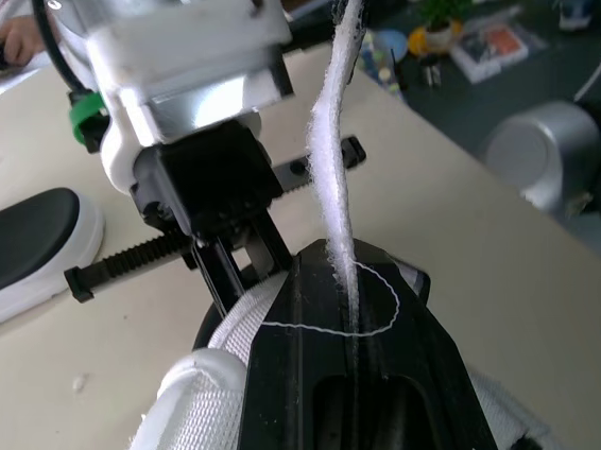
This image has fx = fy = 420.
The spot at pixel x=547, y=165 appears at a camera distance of 33cm.
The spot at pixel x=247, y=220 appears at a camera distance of 15cm.
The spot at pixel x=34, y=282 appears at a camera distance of 25cm.
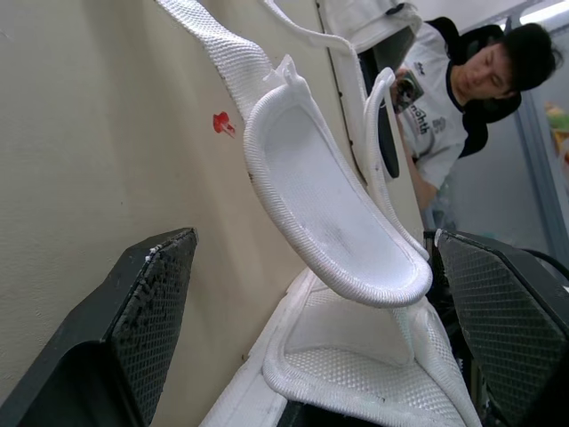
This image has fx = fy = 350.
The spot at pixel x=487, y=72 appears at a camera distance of 101cm.
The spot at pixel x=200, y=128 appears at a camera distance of 13cm.
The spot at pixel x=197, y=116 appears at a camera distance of 13cm.
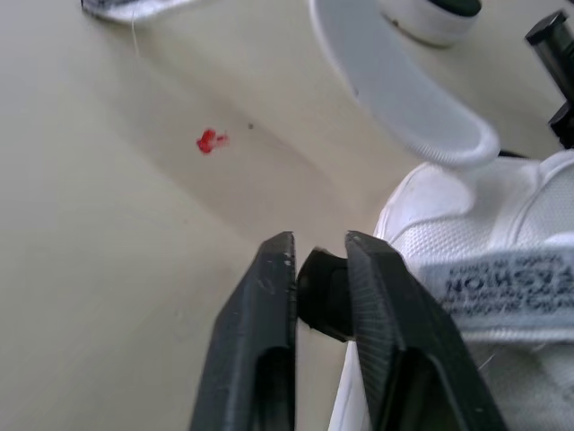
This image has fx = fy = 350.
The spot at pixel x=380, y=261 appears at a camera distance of 8cm.
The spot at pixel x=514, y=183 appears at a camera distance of 11cm.
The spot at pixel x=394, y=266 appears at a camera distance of 7cm.
